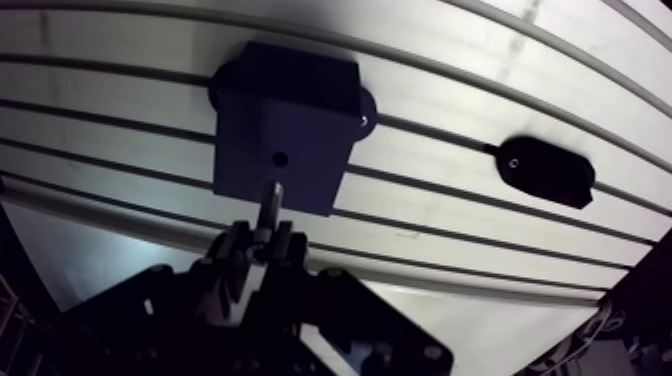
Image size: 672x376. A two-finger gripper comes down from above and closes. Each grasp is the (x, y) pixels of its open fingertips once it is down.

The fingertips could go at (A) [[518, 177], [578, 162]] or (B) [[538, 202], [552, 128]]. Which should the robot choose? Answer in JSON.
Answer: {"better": "B", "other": "slips"}

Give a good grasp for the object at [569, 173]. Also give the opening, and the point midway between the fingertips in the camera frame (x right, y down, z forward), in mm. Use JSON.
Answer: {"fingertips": [[548, 204], [562, 132]], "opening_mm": 79, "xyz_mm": [186, -23, 279]}

